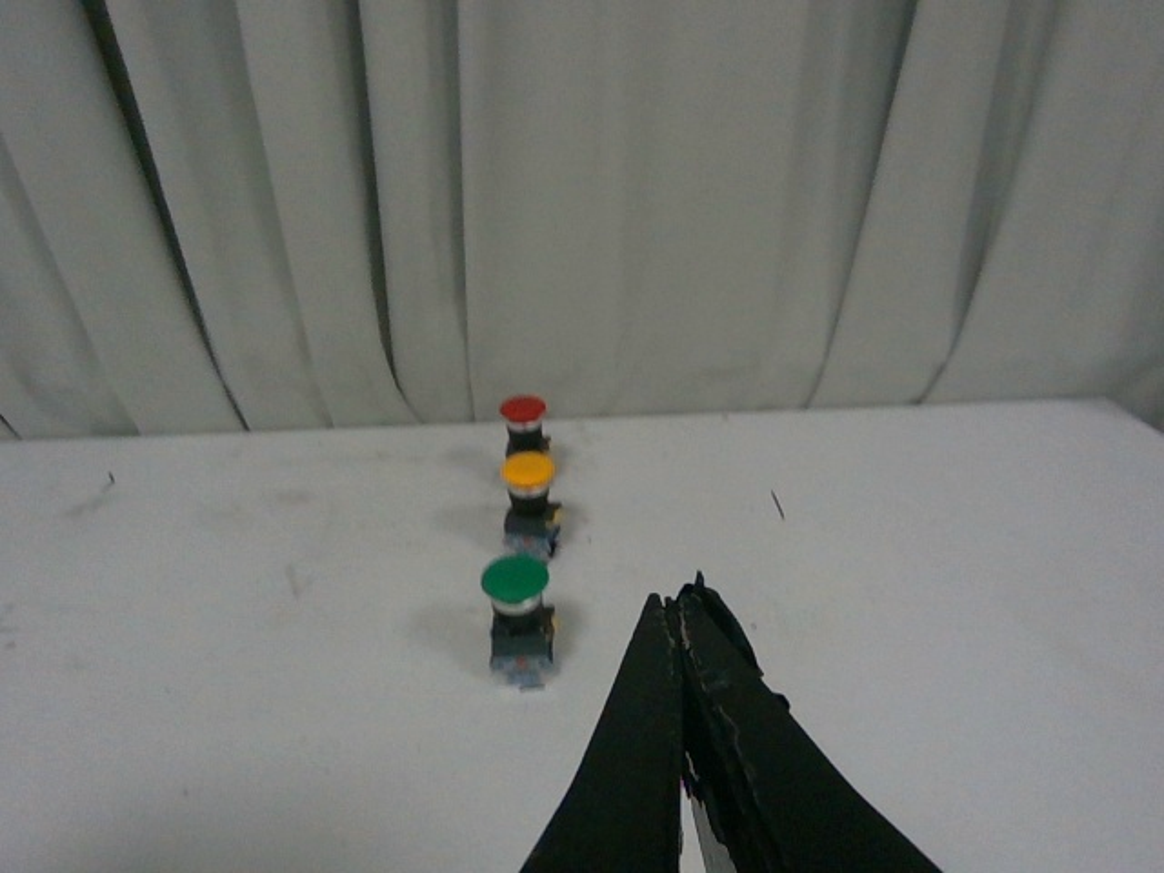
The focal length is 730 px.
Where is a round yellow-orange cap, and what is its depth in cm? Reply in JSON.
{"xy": [528, 471], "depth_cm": 49.9}
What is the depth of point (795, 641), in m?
0.459
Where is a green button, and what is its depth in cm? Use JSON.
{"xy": [511, 581], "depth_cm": 39.9}
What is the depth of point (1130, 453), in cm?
64.4
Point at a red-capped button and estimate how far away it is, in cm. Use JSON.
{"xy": [528, 408], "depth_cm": 58.5}
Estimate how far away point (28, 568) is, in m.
0.544
